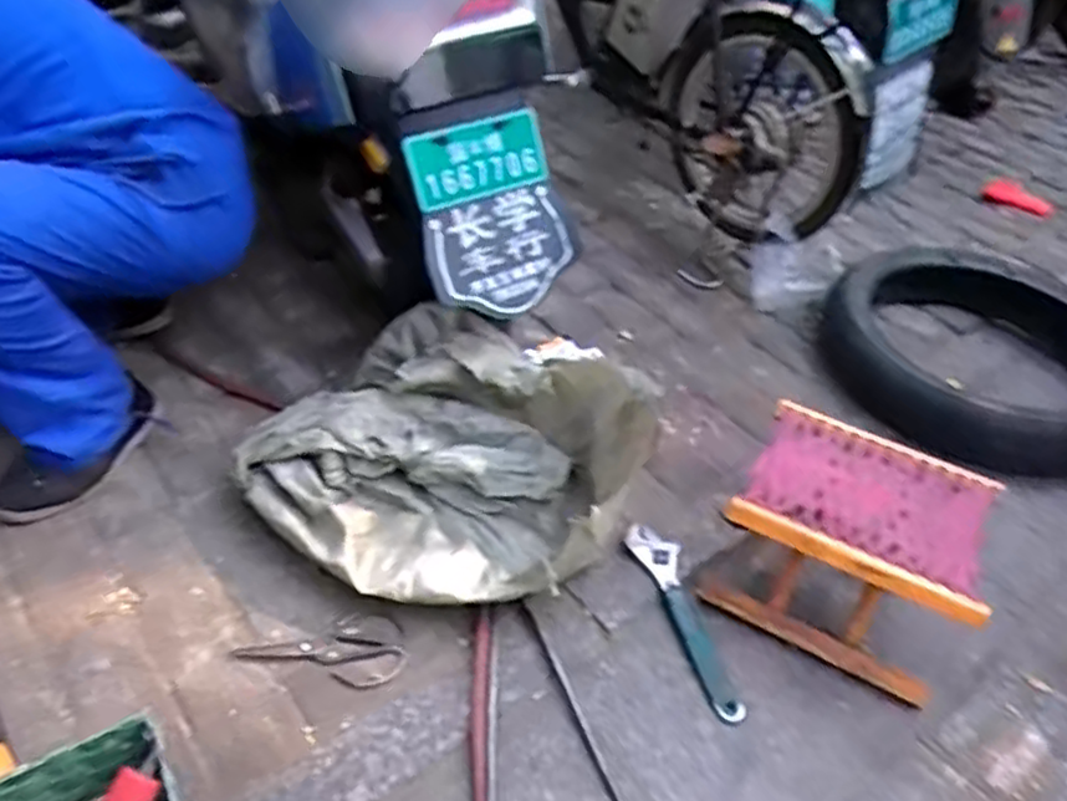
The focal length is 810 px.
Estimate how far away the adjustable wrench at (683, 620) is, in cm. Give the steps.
Edge pixels: (639, 524), (745, 719)
Real size across the line of sight ≈ 28.5 cm
Size in pixels = √((745 − 639)² + (719 − 524)²) = 222 px
Depth = focal length × real size / size in pixels = 810 × 28.5 / 222 = 104.0 cm
